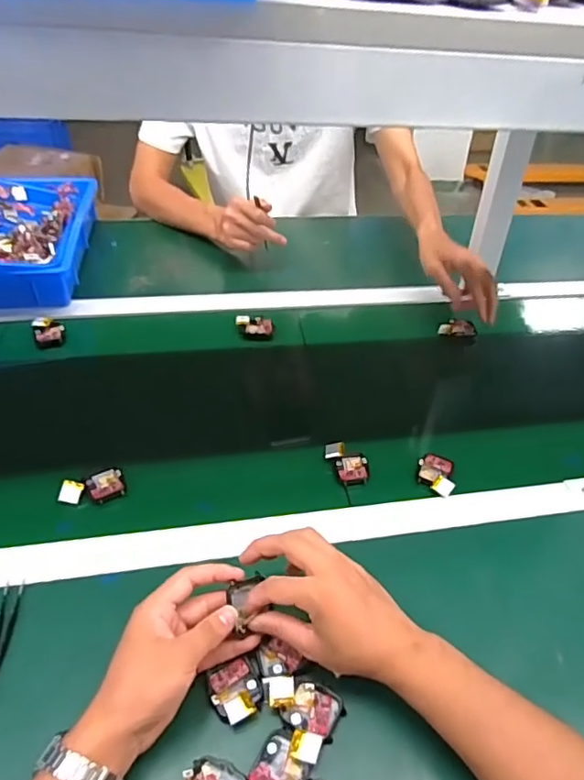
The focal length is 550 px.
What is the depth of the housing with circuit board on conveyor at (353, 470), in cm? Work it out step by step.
Edges: (334, 469), (369, 469)
Actual size ≈ 3.9 cm
Size in the image = 369 − 334 = 35 px
Depth = focal length × actual size ÷ size in the image = 550 × 3.9 ÷ 35 = 61.3 cm
